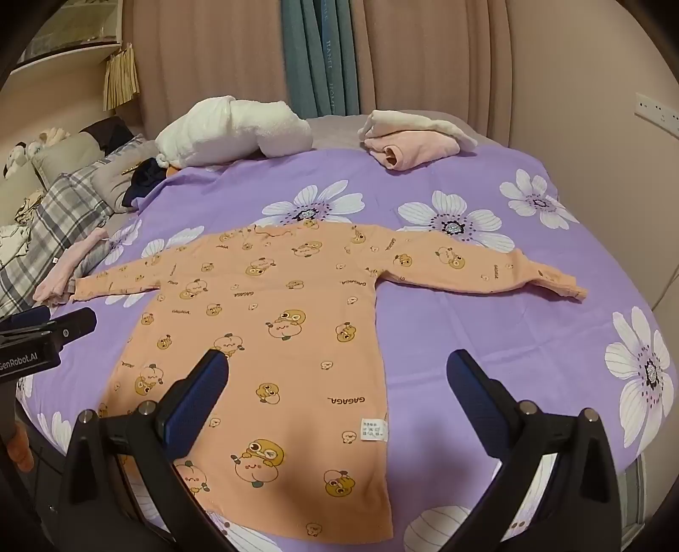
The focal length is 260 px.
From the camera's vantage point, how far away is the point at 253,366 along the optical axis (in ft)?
0.865

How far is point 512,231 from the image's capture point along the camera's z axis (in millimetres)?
424

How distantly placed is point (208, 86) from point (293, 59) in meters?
0.528

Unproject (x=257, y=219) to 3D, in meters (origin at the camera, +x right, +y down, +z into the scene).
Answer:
(-0.180, -0.129, 0.540)

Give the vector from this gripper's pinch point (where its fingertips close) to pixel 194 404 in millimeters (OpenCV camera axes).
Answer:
(-52, 7, -56)

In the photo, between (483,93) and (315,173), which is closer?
(315,173)

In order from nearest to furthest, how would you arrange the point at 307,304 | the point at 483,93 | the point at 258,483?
the point at 258,483
the point at 307,304
the point at 483,93

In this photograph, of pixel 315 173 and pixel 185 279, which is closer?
pixel 185 279

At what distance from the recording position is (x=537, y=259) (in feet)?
1.171

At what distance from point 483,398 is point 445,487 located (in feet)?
0.531

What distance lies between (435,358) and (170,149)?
0.900 metres

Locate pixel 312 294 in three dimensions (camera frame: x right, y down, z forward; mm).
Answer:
(-37, 20, 340)

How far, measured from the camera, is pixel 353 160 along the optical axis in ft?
2.067

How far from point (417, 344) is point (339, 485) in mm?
169

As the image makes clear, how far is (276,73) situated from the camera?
106.0cm

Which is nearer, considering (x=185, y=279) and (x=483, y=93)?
(x=185, y=279)

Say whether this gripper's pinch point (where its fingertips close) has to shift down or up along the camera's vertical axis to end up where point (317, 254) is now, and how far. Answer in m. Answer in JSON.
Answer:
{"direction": "up", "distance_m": 0.075}

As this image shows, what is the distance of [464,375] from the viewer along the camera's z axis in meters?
0.091

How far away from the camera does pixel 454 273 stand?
1.138 ft

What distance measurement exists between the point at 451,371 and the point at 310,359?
0.190 m

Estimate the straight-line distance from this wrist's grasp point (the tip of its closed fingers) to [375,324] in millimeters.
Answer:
174

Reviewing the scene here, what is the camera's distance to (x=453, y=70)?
0.958 meters

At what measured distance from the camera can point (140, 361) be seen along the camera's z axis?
26.0cm

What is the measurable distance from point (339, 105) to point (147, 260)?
3.933 feet

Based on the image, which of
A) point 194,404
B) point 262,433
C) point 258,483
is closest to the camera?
point 194,404

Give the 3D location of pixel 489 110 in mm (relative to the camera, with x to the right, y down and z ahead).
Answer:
(859, -966, 1087)

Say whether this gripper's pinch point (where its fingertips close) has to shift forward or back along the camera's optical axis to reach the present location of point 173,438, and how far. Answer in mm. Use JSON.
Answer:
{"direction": "back", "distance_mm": 73}
